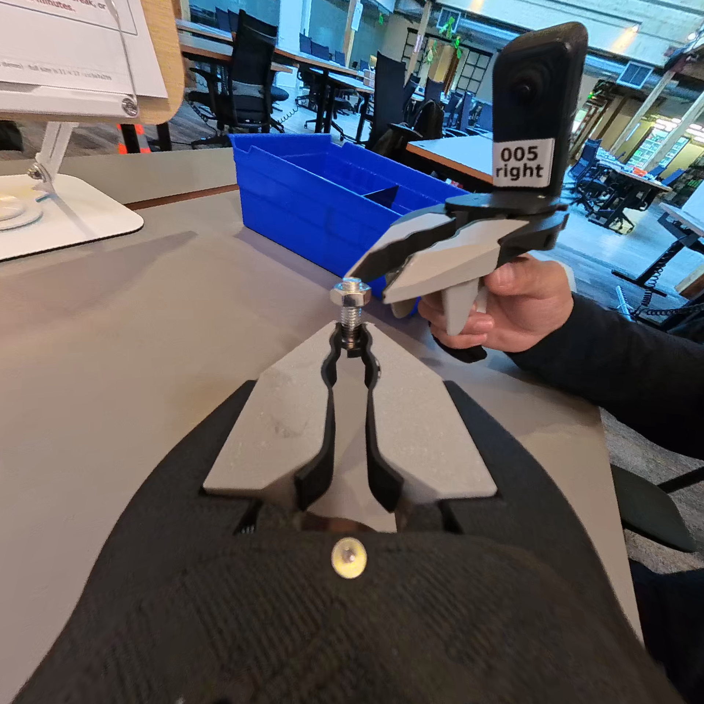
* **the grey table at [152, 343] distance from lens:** 235 millimetres
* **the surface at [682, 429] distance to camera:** 276 millimetres
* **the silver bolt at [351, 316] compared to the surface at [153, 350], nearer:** The silver bolt at [351, 316]
